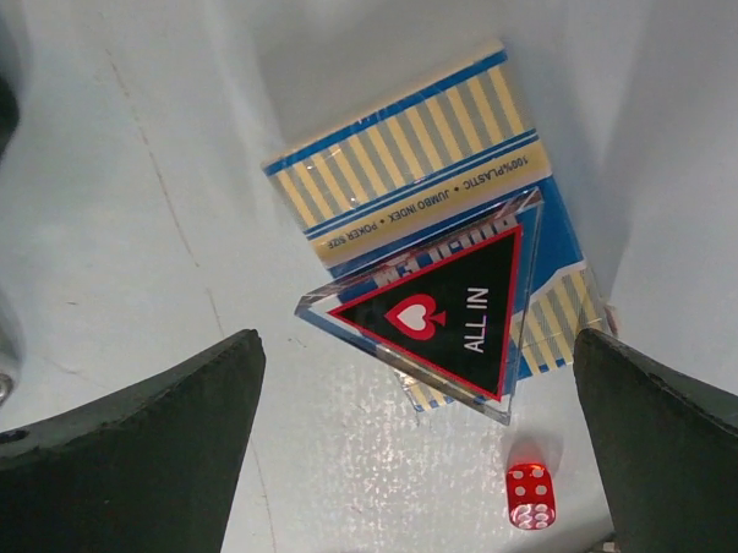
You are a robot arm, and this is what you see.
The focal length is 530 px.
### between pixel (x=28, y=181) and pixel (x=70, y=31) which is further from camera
Pixel (x=28, y=181)

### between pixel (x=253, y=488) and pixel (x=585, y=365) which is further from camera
Pixel (x=253, y=488)

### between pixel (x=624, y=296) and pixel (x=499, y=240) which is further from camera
Pixel (x=624, y=296)

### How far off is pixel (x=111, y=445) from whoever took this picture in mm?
81 millimetres

